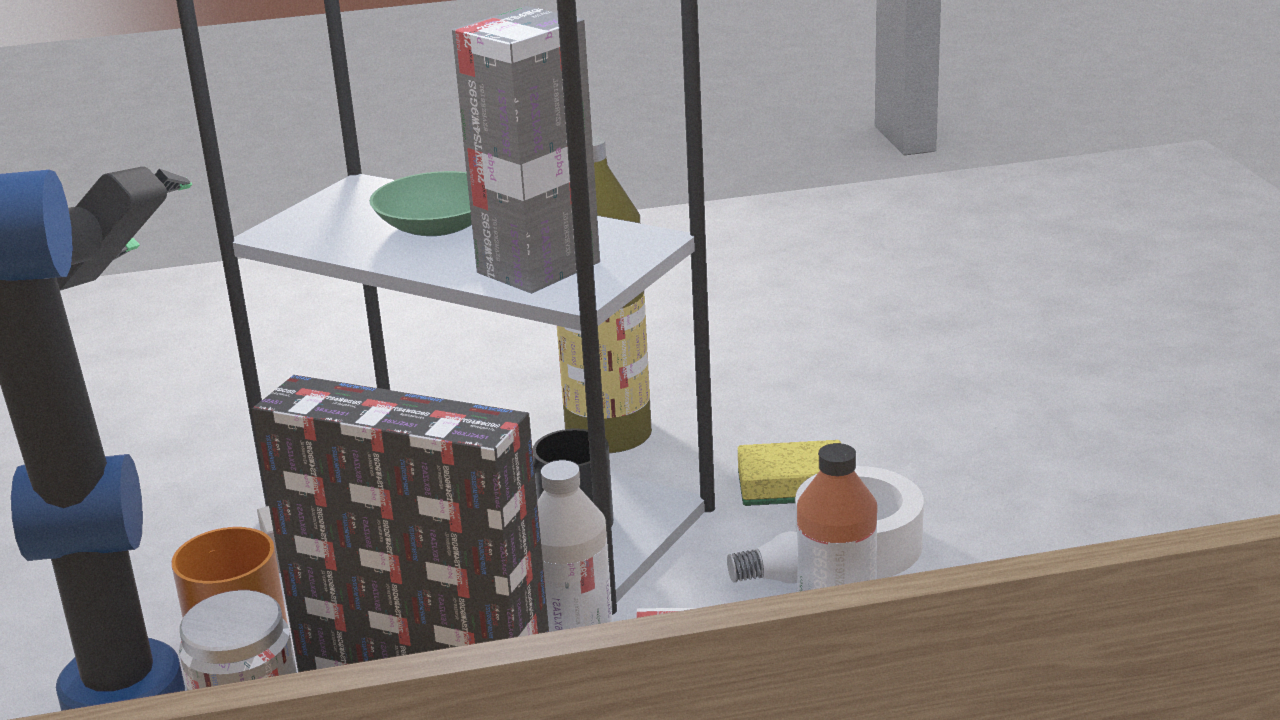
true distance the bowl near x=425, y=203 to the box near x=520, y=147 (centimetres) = 25
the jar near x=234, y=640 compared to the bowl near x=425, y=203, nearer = jar
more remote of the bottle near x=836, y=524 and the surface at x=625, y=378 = surface at x=625, y=378
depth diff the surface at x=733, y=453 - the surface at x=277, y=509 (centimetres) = 41
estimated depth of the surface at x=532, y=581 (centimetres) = 125
